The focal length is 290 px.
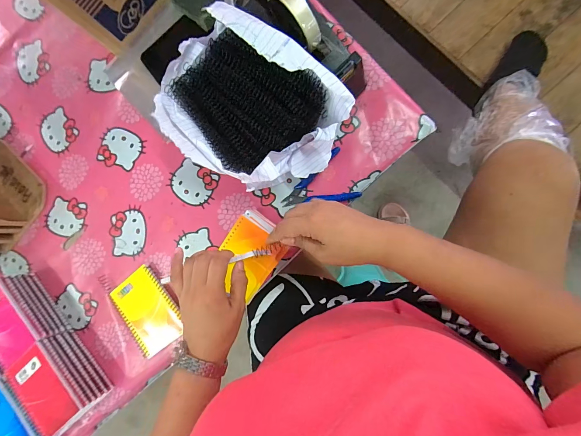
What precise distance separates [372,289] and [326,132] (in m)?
0.300

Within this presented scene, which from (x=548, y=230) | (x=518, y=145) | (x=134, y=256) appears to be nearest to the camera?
(x=548, y=230)

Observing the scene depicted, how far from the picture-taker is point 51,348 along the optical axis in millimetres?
484

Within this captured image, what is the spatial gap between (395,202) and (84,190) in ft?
3.251

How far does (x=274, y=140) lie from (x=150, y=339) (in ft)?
1.311

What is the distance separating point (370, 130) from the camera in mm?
454

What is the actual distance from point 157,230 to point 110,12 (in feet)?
1.174

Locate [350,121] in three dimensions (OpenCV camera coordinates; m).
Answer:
(0.095, -0.153, 0.459)

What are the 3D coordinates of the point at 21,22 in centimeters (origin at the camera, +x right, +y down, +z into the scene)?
(-53.1, -38.6, 57.3)

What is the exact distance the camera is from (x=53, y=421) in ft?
1.510

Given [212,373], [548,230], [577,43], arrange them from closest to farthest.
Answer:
[212,373] < [548,230] < [577,43]

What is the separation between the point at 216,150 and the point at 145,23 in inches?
11.48

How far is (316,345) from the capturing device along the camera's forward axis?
28.8cm

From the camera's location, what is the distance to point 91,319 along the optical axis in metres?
0.528

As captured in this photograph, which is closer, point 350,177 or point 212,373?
point 212,373

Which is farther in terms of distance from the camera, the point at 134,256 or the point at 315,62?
the point at 134,256

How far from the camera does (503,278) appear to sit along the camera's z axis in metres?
0.284

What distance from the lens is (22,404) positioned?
47.1 centimetres

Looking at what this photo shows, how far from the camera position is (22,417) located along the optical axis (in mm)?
473

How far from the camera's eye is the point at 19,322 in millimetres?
490

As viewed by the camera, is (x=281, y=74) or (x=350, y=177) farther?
(x=350, y=177)

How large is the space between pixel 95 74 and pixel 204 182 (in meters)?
0.305

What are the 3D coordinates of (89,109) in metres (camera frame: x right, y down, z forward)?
(-0.375, -0.204, 0.542)
